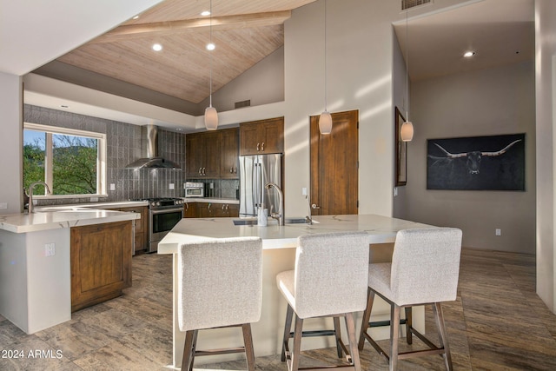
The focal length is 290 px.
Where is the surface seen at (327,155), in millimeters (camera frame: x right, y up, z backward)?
(721, 446, -4277)

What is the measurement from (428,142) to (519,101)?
4.87 feet

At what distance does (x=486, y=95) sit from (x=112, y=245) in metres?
6.17

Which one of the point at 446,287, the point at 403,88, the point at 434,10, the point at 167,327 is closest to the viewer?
the point at 446,287

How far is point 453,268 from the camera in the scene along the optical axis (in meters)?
1.78

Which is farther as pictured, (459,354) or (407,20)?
(407,20)

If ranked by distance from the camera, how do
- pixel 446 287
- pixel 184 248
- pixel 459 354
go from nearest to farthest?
pixel 184 248
pixel 446 287
pixel 459 354

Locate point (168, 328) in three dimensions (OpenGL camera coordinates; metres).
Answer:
(-0.94, -1.24, -2.51)

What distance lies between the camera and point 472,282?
363 cm

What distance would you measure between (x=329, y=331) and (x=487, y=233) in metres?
4.64

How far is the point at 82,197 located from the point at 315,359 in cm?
456

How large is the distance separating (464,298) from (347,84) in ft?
9.82

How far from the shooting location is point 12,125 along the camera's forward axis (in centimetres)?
315

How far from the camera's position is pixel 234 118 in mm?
5484

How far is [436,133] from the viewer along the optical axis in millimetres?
5535

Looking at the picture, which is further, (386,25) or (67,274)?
(386,25)

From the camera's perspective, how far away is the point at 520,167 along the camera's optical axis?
4902 mm

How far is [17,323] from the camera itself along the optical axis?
2.54m

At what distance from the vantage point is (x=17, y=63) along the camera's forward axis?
2.91m

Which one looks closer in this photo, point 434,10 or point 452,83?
point 434,10

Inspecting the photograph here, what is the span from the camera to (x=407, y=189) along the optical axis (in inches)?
223

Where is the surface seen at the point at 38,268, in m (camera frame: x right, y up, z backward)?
(-2.05, -0.72, -2.50)

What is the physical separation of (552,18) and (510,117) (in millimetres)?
2561
